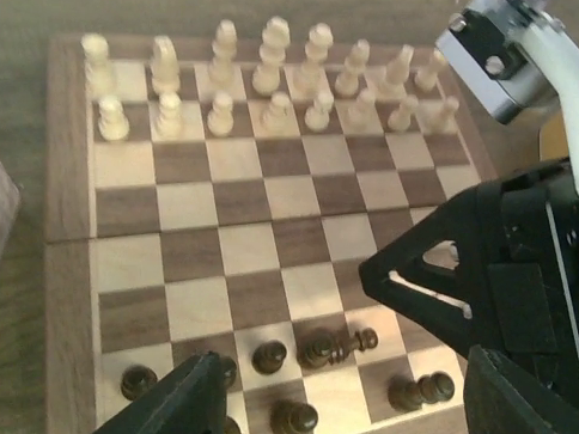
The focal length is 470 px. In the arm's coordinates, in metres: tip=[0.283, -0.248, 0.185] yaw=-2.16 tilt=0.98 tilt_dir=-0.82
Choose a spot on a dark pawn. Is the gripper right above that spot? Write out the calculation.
Dark pawn: at (294, 419)
Going straight down, the gripper lands at: (247, 429)
Error right in the image ≈ 0.015 m
Error up in the image ≈ 0.001 m
Image right, in the arm's axes = (cos(yaw), sin(yaw)) = (cos(-2.16), sin(-2.16)) = (-0.556, -0.831)
Image up, in the arm's axes = (-sin(yaw), cos(yaw)) = (0.831, -0.556)
Move = error right × image right + error up × image up = 0.015 × (-0.556, -0.831) + 0.001 × (0.831, -0.556) = (-0.008, -0.013) m
Target = tip + move = (0.283, -0.248) + (-0.008, -0.013) = (0.275, -0.261) m
Distance to move = √((-0.008)² + (-0.013)²) = 0.015 m
Lined up (within 0.02 m)? 0.015 < 0.02, so yes
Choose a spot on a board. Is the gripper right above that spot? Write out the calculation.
Board: at (225, 245)
Going straight down, the gripper lands at: (247, 429)
Error right in the image ≈ -0.021 m
Error up in the image ≈ 0.092 m
Image right, in the arm's axes = (cos(yaw), sin(yaw)) = (cos(-2.16), sin(-2.16)) = (-0.556, -0.831)
Image up, in the arm's axes = (-sin(yaw), cos(yaw)) = (0.831, -0.556)
Move = error right × image right + error up × image up = -0.021 × (-0.556, -0.831) + 0.092 × (0.831, -0.556) = (0.088, -0.034) m
Target = tip + move = (0.283, -0.248) + (0.088, -0.034) = (0.371, -0.282) m
Distance to move = √(0.088² + (-0.034)²) = 0.094 m
Lined up (within 0.02 m)? 0.094 ≥ 0.02, so no
